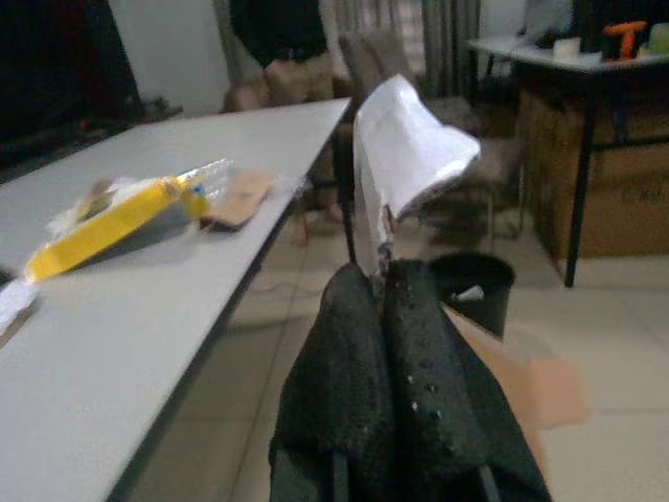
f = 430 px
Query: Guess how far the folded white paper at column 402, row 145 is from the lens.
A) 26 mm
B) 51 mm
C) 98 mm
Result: C) 98 mm
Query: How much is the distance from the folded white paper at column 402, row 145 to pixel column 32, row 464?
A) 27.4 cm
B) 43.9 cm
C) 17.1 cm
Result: A) 27.4 cm
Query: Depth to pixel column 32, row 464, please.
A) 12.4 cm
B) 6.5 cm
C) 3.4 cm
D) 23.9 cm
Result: D) 23.9 cm
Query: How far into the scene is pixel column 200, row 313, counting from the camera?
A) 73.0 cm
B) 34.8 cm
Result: B) 34.8 cm
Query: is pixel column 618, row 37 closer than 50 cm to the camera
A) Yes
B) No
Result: B) No
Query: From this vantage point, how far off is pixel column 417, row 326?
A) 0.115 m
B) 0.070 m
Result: B) 0.070 m
